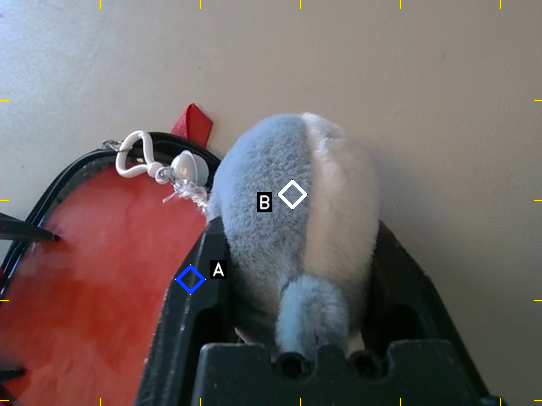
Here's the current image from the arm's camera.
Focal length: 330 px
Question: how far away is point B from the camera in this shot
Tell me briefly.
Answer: About 3.6 inches.

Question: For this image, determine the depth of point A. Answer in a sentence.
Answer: Its depth is about 3.4 inches.

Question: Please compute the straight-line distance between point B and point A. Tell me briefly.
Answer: Around 1.4 inches.

